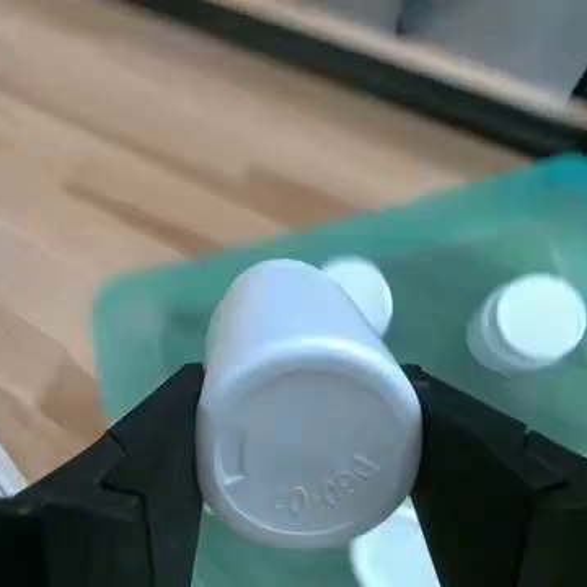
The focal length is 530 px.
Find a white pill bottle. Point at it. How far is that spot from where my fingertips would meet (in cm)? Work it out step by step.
Where the fingertips would meet: at (310, 384), depth ≈ 10.9 cm
White pill bottle: at (308, 428), depth ≈ 8.5 cm
Ahead = object depth − fingertip depth = 8.5 − 10.9 = -2.4 cm
Right of the fingertips ≈ -0.3 cm
Down from the fingertips ≈ 0.3 cm
Total distance = √(ahead² + right² + down²) = √((-2.4)² + (-0.3)² + 0.3²) = 2.4 cm
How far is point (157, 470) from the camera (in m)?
0.066
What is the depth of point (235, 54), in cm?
35.6
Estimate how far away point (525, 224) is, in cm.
29.6
